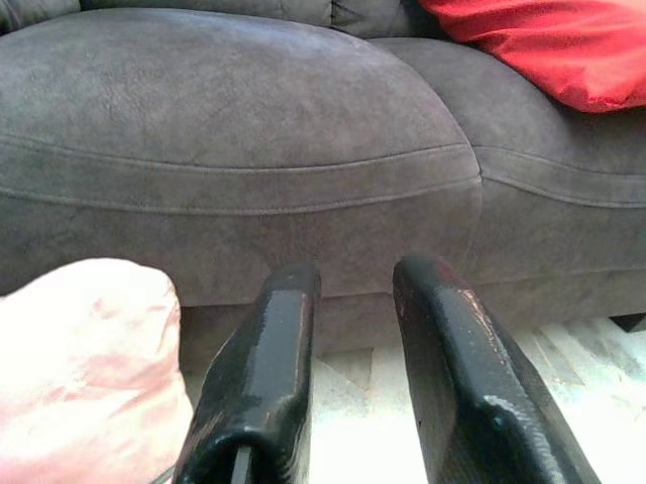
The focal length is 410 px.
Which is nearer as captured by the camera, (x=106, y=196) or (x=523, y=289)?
(x=106, y=196)

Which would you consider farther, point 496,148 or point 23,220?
point 496,148

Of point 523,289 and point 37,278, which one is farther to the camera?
point 523,289

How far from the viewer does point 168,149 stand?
0.338m

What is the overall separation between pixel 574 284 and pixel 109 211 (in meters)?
0.599

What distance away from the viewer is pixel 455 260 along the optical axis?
1.561ft

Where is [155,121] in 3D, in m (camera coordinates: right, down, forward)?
(-0.139, -0.093, 0.338)

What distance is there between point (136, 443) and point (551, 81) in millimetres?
596

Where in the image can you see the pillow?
(86, 374)

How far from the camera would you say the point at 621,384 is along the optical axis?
2.399 feet

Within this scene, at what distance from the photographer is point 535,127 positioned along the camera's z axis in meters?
0.473

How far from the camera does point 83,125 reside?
0.321m

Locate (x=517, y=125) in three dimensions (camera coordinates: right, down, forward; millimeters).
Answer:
(227, -125, 471)

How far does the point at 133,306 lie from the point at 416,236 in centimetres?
28.4

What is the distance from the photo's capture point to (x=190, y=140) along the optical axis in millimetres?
344

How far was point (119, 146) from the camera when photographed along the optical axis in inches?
12.86

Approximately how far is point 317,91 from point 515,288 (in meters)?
0.373

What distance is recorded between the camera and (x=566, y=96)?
0.480m
